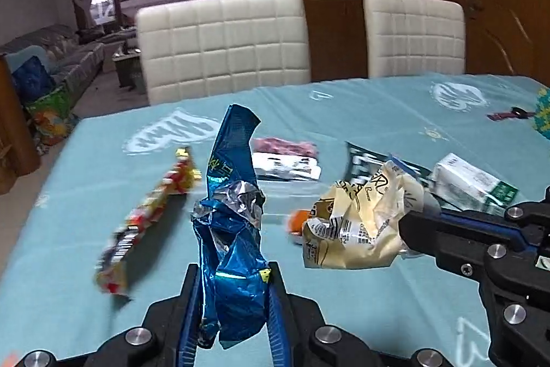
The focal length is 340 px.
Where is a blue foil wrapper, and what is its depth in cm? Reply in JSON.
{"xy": [233, 266], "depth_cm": 11.3}
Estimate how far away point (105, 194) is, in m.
0.421
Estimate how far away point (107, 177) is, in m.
0.455
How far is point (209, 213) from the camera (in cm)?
12.3
